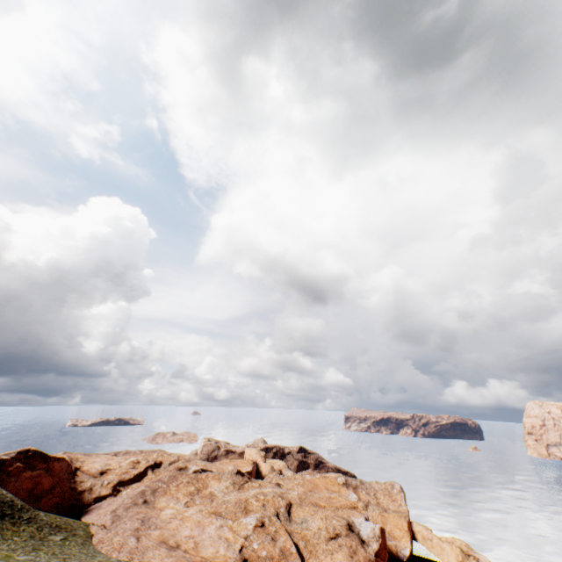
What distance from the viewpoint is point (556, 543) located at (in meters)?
58.0

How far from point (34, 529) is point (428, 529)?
58.5 metres

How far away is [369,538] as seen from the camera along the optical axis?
3334 centimetres

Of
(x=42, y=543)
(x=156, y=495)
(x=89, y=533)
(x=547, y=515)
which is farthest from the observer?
(x=547, y=515)

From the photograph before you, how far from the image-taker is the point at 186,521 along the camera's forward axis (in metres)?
34.8

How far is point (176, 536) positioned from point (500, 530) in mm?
73221

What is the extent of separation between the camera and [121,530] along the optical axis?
30547 mm

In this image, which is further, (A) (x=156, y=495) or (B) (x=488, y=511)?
(B) (x=488, y=511)

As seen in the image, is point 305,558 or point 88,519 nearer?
point 305,558

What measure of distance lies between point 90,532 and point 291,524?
24.0m

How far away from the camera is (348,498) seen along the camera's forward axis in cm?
4691

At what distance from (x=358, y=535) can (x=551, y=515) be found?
76.6 meters

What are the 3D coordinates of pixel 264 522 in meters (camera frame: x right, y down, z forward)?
(-2.02, 30.03, 34.88)

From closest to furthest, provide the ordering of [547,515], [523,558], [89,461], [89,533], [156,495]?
[89,533], [156,495], [523,558], [89,461], [547,515]

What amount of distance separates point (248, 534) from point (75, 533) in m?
18.7

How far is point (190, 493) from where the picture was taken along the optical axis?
47.1 m

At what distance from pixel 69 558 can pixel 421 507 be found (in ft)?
271

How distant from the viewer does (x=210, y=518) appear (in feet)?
118

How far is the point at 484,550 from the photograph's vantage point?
177 ft

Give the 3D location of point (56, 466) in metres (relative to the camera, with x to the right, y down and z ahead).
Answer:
(-35.31, 29.23, 44.22)

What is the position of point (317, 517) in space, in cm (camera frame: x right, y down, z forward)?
(483, 3135, 3722)

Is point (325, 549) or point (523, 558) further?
point (523, 558)

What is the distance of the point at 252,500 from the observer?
130 feet
